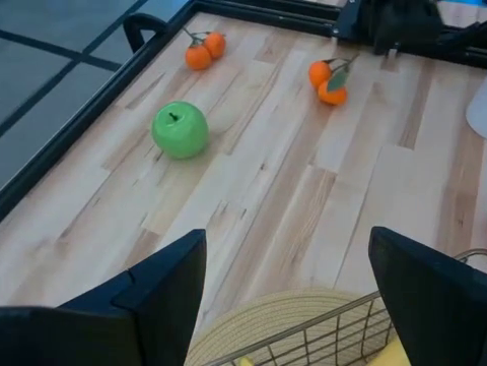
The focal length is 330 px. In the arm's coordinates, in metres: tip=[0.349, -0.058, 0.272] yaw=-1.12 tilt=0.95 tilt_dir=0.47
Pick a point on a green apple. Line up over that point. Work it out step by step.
Green apple: pixel (179, 128)
Going straight down, the gripper lands at: (278, 356)
Gap right in the picture ≈ -0.124 m
Gap up in the picture ≈ 0.267 m
Picture right, in the arm's axes = (cos(yaw), sin(yaw)) = (cos(-1.12), sin(-1.12)) = (0.436, -0.900)
Picture up, in the arm's axes = (-sin(yaw), cos(yaw)) = (0.900, 0.436)
Move = gap right * picture right + gap up * picture up = -0.124 * (0.436, -0.900) + 0.267 * (0.900, 0.436) = (0.186, 0.228) m
Target = tip + move = (0.349, -0.058) + (0.186, 0.228) = (0.535, 0.170) m
Length of the move = sqrt(0.186^2 + 0.228^2) = 0.294 m
Lined up before the move (within 0.02 m)? 0.294 >= 0.02, so no
